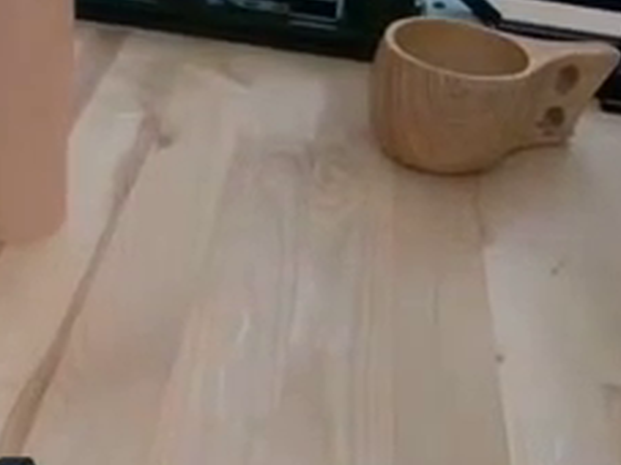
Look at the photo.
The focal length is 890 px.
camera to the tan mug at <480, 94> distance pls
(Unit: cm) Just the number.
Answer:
47.9
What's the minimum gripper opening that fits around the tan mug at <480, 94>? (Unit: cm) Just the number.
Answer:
8.4
